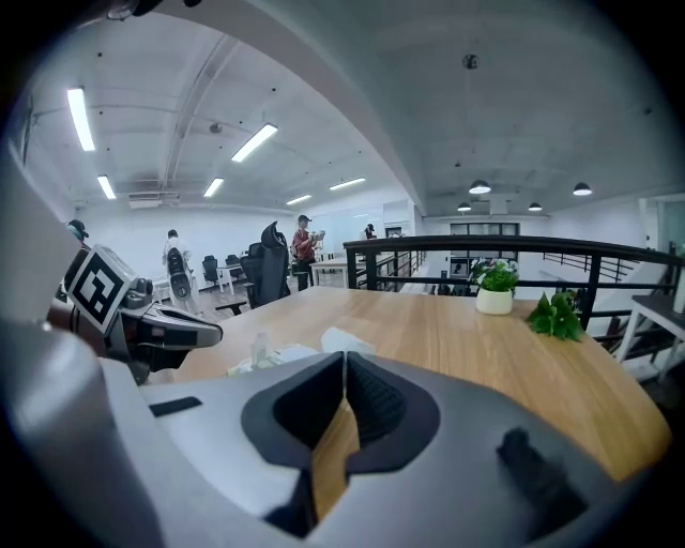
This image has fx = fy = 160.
Q1. Would pixel 272,176 be more than 3 m from the camera in this shot?
Options: No | Yes
A1. Yes

Q2. Which is more close to camera, pixel 271,208 or pixel 287,128?
Options: pixel 287,128 | pixel 271,208
A2. pixel 287,128

Q3. Which is at a greater distance from the camera, pixel 471,147 or pixel 350,263?
Options: pixel 350,263 | pixel 471,147
A3. pixel 471,147

Q4. Tell me which of pixel 377,343 and pixel 330,134 is more distant from the lens.
Options: pixel 377,343 | pixel 330,134
A4. pixel 330,134

